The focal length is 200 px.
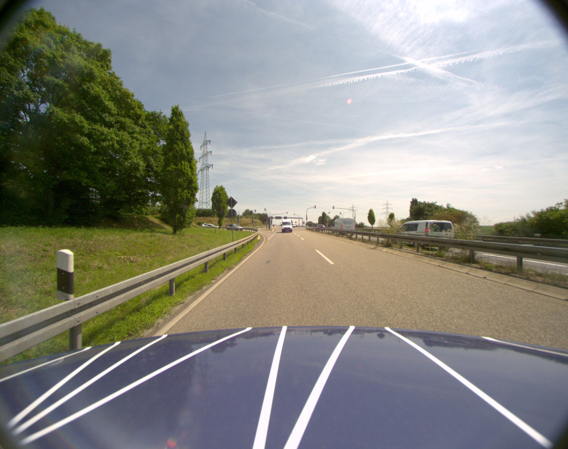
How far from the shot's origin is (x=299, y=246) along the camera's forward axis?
14.1 metres

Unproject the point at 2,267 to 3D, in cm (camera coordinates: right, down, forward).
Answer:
(-720, 104, 508)

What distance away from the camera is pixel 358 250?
11.6 meters

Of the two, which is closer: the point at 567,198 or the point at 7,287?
the point at 7,287

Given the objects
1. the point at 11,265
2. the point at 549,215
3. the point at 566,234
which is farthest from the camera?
the point at 549,215

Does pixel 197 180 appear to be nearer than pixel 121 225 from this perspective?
Yes

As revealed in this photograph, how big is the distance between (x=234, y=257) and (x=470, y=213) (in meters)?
31.7

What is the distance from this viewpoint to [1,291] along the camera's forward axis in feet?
14.3

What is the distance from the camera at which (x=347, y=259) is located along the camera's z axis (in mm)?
8969

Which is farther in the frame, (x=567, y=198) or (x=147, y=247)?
(x=567, y=198)

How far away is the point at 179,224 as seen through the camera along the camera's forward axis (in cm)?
1504

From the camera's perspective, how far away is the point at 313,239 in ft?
65.0

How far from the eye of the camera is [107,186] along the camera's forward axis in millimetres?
12215

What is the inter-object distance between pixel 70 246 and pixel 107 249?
1117 millimetres

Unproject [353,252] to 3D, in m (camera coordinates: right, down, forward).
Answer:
(3.84, 1.41, 11.17)

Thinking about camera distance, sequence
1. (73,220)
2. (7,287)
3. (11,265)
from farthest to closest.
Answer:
(73,220) → (11,265) → (7,287)

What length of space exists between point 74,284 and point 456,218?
32041 millimetres

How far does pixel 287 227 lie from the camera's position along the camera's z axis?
37.1 m

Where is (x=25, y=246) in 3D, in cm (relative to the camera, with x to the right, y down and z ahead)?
(-865, 65, 664)

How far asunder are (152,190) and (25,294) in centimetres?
1607

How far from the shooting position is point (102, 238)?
9924mm

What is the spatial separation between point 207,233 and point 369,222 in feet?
142

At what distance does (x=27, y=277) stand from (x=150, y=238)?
693cm
